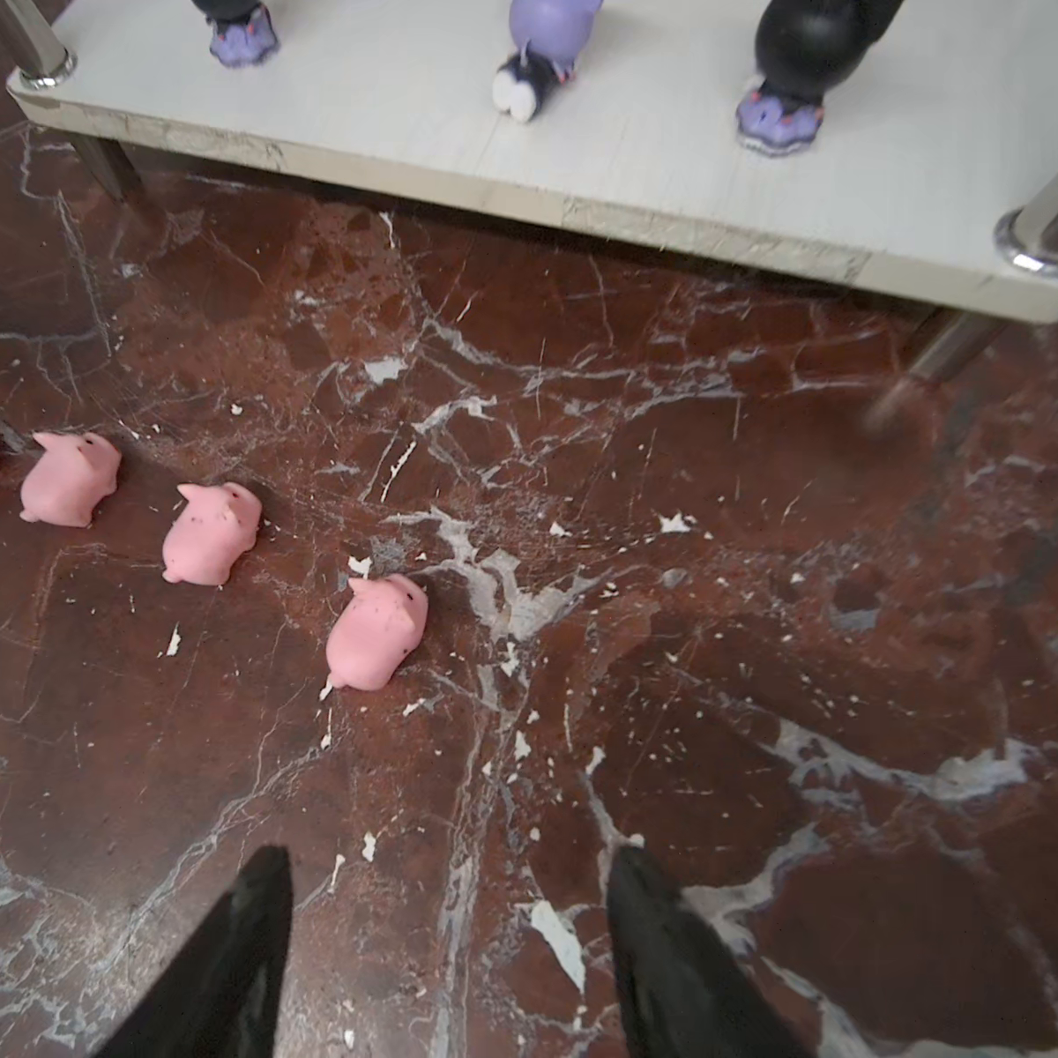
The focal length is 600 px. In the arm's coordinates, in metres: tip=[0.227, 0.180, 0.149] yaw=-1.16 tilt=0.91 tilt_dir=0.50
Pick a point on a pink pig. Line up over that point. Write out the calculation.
Pink pig: at (72, 479)
Spot straight below the gripper: (490, 851)
Offset right in the picture ≈ -0.185 m
Offset up in the picture ≈ 0.141 m
Picture right, in the arm's axes = (cos(yaw), sin(yaw)) = (cos(-1.16), sin(-1.16)) = (0.399, -0.917)
Picture up, in the arm's axes = (-sin(yaw), cos(yaw)) = (0.917, 0.399)
Move = offset right × picture right + offset up × picture up = -0.185 × (0.399, -0.917) + 0.141 × (0.917, 0.399) = (0.055, 0.226) m
Goal = tip + move = (0.227, 0.180) + (0.055, 0.226) = (0.282, 0.406) m
Length of the move = √(0.055² + 0.226²) = 0.233 m
Lined up already (within 0.02 m)? 0.233 ≥ 0.02, so no
